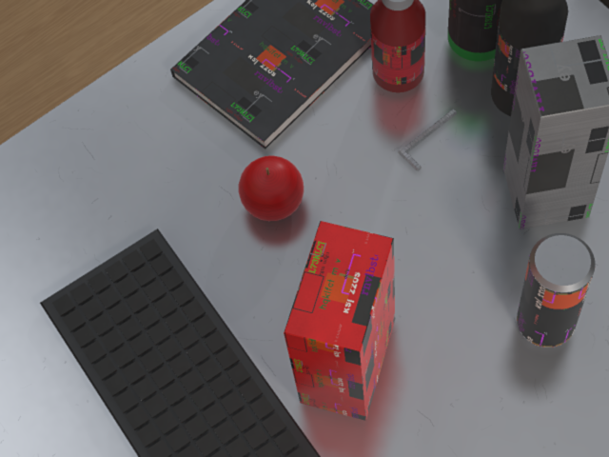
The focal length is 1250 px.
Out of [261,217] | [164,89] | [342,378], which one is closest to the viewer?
[342,378]

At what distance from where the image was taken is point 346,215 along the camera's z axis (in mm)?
1197

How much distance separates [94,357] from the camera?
113.3 centimetres

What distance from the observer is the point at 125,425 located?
3.630ft

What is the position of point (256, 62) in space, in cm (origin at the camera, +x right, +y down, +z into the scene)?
(-4.8, -16.7, 126.3)

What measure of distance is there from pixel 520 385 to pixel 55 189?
48.6 cm

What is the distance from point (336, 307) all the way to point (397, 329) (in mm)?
186

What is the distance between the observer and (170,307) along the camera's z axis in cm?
114.9

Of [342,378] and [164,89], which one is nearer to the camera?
[342,378]

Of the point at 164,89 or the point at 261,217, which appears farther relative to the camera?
the point at 164,89

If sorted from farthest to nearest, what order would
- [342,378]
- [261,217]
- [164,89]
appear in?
1. [164,89]
2. [261,217]
3. [342,378]

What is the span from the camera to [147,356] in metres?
1.130

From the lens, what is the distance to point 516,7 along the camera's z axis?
109.6 centimetres

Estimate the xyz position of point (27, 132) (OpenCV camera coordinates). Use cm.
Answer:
(-27.9, -9.6, 126.4)

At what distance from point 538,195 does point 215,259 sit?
306mm

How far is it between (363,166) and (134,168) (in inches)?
8.86

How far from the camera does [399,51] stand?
118.9cm

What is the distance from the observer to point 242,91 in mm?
1249

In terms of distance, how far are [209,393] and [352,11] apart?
0.427 meters

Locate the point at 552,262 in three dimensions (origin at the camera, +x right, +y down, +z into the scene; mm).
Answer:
(201, 27, 1015)

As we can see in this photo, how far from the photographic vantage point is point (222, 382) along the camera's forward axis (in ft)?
3.656

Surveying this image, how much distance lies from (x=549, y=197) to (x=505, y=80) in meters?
0.130
